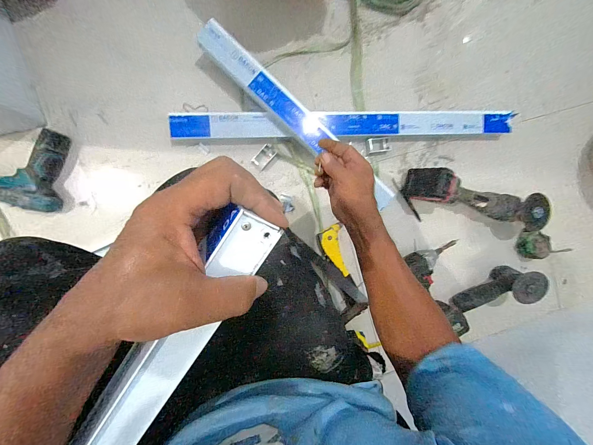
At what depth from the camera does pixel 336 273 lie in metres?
0.688

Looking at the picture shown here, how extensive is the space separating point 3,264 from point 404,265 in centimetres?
47.1

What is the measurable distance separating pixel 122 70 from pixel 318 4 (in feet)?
1.688

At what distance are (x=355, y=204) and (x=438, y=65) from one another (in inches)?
23.68

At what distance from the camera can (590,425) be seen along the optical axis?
529 mm

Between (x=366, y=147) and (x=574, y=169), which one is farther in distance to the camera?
(x=574, y=169)

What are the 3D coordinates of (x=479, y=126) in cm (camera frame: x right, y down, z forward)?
(49.3, -25.8, 68.0)

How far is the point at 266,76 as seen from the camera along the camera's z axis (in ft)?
1.897

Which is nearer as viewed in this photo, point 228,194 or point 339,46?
point 228,194

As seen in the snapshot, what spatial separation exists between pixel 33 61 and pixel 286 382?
0.836 m

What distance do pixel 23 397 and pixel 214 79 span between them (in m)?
0.675

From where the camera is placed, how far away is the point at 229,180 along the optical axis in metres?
0.154

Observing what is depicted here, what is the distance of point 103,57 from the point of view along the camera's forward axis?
596 mm

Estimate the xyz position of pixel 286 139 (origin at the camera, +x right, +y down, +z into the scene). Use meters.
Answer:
(-0.025, -0.212, 0.646)

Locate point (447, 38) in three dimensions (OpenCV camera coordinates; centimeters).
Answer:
(41.7, -50.6, 69.5)

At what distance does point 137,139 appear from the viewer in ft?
2.067

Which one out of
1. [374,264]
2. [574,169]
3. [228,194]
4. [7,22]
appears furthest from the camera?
[574,169]

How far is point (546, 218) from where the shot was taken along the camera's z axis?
0.688m

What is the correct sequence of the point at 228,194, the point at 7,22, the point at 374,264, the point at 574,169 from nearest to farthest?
the point at 228,194, the point at 374,264, the point at 7,22, the point at 574,169

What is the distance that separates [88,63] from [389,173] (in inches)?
30.96

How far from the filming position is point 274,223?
176 mm

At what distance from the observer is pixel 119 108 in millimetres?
613

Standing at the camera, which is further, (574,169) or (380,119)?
(574,169)
